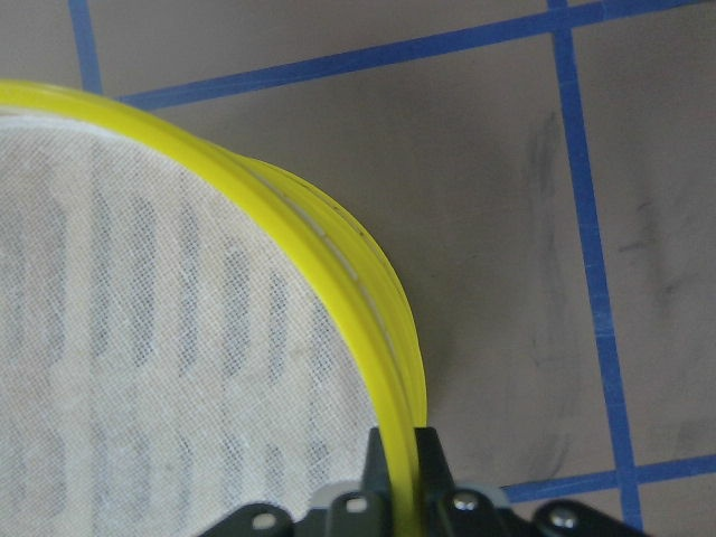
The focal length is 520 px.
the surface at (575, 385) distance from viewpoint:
26.9 centimeters.
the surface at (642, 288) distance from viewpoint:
26.4 centimeters.
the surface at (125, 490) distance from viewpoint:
16.3 centimeters.
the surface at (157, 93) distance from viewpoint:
26.9 centimeters.
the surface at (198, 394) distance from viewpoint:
15.9 centimeters.
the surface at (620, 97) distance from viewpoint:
25.8 centimeters.
